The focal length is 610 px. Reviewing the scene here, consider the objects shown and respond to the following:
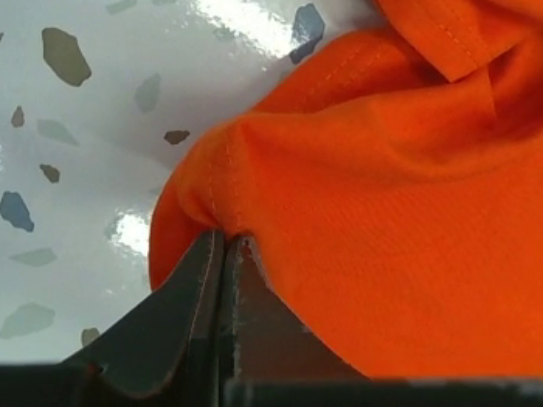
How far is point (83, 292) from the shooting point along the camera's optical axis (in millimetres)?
222

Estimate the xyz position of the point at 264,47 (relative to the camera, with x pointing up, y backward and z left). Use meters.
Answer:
(0.056, -0.214, 0.003)

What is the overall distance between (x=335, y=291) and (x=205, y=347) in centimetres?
16.9

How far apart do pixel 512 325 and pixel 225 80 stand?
17.6cm

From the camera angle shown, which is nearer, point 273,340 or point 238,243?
point 273,340

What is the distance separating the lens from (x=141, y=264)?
22.5 centimetres

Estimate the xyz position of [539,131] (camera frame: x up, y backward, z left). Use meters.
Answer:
(0.030, -0.246, -0.109)

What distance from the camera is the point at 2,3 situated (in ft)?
0.613

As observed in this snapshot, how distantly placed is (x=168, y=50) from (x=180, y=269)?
113mm

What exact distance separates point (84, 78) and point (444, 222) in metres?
0.155

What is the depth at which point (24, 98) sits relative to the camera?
0.646ft

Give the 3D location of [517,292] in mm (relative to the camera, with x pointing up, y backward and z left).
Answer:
(-40, -280, -111)

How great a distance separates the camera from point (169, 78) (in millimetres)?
208

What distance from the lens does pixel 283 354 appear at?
80 millimetres

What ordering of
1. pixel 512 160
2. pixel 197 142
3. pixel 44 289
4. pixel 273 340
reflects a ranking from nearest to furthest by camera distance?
pixel 273 340, pixel 197 142, pixel 44 289, pixel 512 160

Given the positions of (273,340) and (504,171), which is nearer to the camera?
(273,340)

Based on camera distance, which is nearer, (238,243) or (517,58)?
(238,243)

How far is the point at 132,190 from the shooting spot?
0.708ft

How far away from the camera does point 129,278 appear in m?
0.225

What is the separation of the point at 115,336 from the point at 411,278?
191 millimetres

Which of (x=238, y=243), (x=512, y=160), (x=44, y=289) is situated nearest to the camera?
(x=238, y=243)

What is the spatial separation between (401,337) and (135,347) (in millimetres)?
202

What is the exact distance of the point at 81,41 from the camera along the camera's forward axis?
197mm
